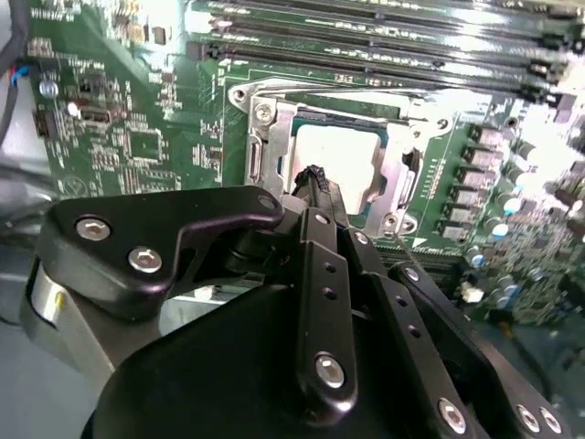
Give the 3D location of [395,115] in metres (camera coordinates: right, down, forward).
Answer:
(0.048, -0.046, 0.166)

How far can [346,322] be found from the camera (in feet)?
0.257

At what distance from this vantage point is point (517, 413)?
0.080m

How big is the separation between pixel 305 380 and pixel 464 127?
151 millimetres

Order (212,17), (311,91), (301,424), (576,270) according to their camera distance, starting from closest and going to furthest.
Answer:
1. (301,424)
2. (212,17)
3. (311,91)
4. (576,270)

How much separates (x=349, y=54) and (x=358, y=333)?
0.117 m

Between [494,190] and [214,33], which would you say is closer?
[214,33]

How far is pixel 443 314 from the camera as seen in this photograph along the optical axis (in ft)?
0.361

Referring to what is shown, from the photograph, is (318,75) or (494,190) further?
(494,190)

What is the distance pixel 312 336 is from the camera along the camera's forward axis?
0.228 ft

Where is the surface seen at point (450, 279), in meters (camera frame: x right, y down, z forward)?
(0.091, 0.036, 0.207)

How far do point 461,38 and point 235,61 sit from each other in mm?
95

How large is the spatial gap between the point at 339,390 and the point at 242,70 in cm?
13.9

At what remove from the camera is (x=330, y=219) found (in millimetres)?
128

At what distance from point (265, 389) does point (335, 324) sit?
2.0cm

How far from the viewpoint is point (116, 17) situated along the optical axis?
0.150 meters

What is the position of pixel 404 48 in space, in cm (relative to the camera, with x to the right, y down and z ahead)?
(4.7, -7.1, 15.1)

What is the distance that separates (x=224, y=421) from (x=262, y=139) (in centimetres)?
13.6

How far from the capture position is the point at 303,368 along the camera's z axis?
63mm

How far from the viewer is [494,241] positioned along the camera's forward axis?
20.0 centimetres

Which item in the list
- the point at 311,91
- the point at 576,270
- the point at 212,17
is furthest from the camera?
the point at 576,270

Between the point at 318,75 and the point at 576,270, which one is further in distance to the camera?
the point at 576,270

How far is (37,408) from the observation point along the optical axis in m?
0.154
